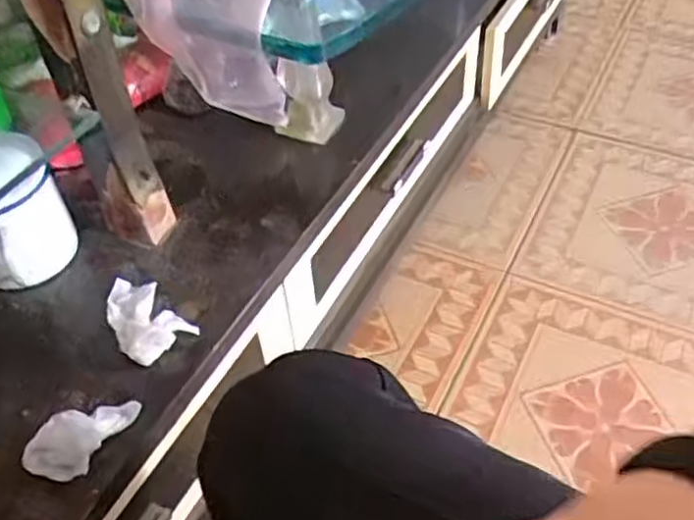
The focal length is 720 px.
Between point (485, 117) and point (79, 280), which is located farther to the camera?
point (485, 117)

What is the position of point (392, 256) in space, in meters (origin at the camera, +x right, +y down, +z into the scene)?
(0.076, -0.006, 1.192)

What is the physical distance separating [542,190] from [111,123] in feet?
2.971

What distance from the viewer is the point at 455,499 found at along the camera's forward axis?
17.94 inches

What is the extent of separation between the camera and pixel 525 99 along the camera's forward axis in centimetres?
150.3

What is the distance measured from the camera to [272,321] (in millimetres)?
768

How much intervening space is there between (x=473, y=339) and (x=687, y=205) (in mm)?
512

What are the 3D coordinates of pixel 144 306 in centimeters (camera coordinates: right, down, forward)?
(-18.2, 4.2, 65.5)

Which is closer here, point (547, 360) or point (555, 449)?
point (555, 449)

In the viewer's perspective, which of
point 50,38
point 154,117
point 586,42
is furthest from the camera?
point 586,42

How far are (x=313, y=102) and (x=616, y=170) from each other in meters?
0.742

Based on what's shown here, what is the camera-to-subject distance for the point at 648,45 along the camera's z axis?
1638 mm

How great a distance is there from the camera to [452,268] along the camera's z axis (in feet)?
3.796

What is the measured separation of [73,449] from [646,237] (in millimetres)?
983

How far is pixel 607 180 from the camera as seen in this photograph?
1311mm

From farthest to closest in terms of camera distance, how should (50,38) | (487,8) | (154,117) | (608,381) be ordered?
(487,8) → (608,381) → (154,117) → (50,38)

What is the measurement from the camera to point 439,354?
103.0 centimetres

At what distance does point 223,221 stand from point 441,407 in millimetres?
423

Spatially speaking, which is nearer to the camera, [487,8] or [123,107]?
[123,107]

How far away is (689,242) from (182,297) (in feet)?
2.900

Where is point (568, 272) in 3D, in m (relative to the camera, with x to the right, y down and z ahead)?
(0.361, 0.020, 1.149)

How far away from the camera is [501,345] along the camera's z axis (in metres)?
1.033

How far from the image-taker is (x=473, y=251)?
1.188 m
